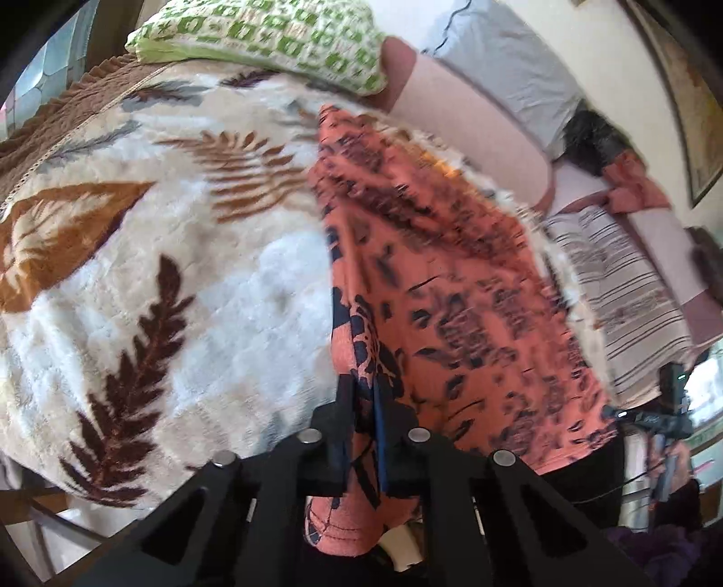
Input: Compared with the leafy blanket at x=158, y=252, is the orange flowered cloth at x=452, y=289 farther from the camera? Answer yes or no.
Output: Yes
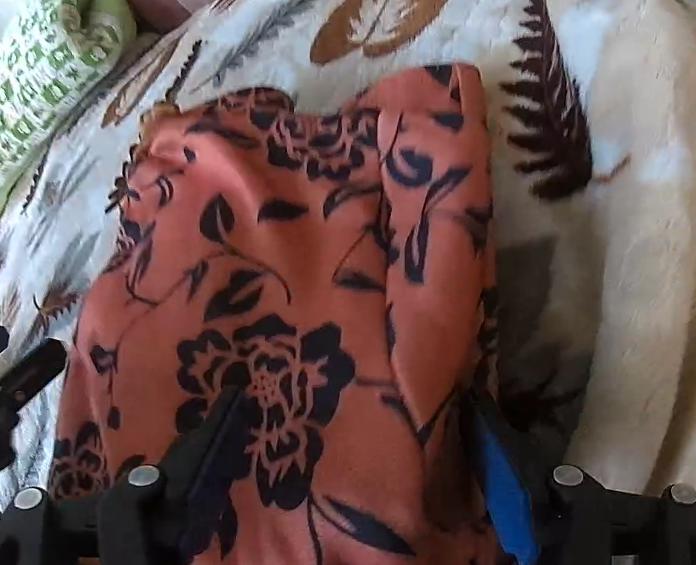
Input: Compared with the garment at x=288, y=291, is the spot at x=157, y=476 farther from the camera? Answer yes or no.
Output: No
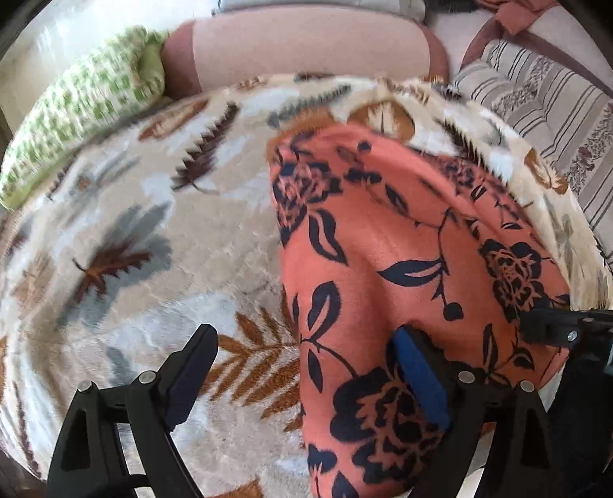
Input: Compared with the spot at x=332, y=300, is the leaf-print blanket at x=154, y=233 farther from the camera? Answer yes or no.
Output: Yes
